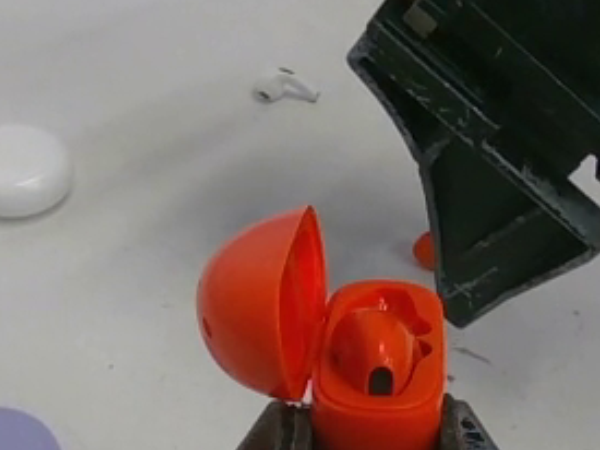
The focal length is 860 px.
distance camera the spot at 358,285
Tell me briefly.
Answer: The range from the camera to the spot at 358,285 is 0.139 meters.
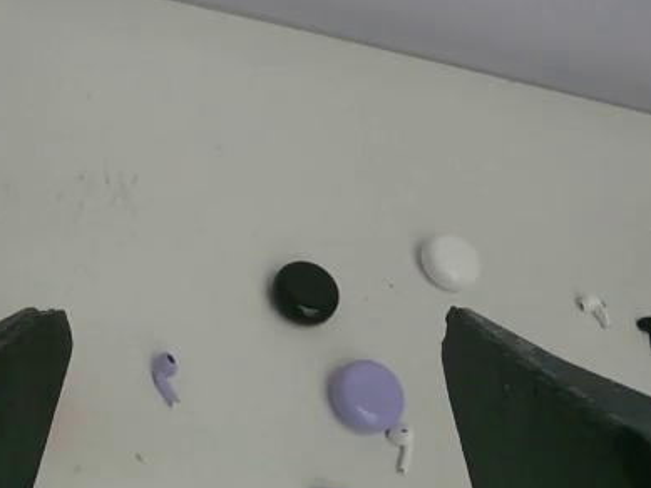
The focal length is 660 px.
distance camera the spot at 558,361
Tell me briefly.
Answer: The range from the camera to the spot at 558,361 is 0.114 meters.
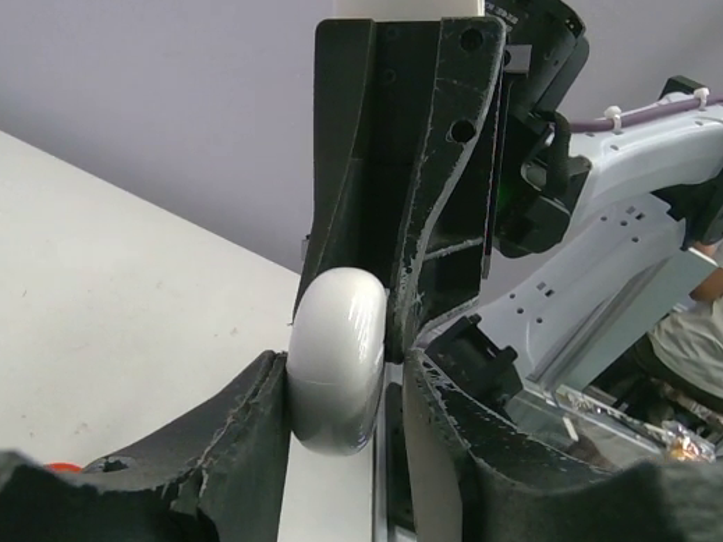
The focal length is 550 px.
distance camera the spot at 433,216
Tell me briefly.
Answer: The range from the camera to the spot at 433,216 is 0.169 meters.
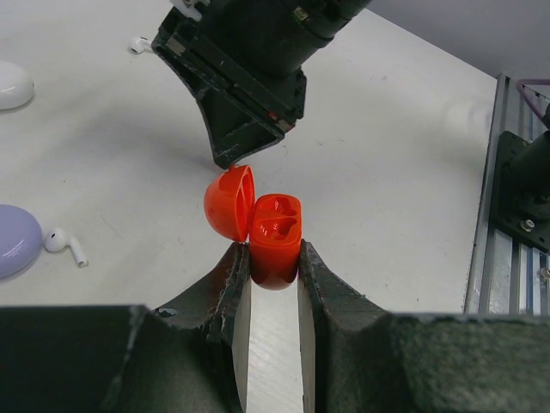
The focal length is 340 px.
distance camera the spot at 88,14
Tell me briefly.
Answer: The range from the camera to the spot at 88,14 is 0.382 meters.
